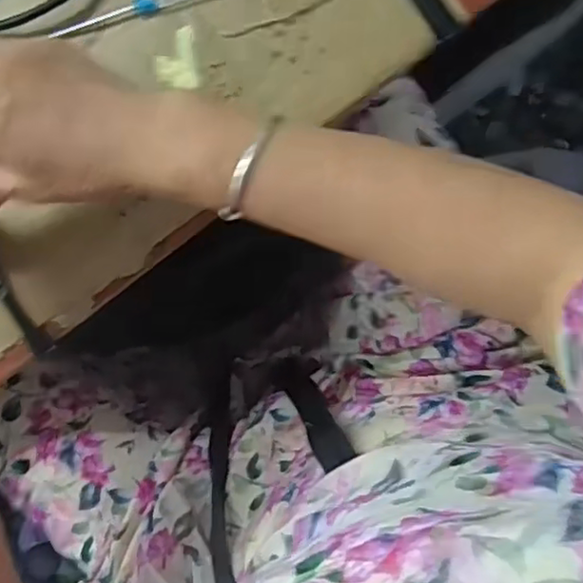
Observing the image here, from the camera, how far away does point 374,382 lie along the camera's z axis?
1.622 feet

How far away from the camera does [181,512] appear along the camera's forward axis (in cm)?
46.7

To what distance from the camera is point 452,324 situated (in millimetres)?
453

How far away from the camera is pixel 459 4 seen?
15.42 inches

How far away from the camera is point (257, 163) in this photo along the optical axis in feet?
0.99

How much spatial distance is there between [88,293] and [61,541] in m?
0.20

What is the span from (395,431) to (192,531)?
170 mm

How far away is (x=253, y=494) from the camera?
18.48 inches

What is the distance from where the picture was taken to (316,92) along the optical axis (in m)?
0.40

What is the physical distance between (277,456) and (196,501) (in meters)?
0.07

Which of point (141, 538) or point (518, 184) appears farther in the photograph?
point (141, 538)

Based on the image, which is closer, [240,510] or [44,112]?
[44,112]

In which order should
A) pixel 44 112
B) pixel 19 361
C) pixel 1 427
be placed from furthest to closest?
pixel 1 427 → pixel 19 361 → pixel 44 112

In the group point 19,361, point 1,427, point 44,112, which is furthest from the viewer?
point 1,427

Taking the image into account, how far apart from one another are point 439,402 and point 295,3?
10.42 inches

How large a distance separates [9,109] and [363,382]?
1.053ft

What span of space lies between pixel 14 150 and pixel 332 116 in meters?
0.19

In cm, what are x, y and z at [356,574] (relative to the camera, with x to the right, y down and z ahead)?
(2.0, 8.8, 20.7)

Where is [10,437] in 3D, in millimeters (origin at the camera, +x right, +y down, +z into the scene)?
(-209, 108, 477)

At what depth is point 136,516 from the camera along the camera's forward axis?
47.5cm

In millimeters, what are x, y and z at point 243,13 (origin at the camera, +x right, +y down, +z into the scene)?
(-30, -172, 398)

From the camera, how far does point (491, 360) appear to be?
0.45 meters
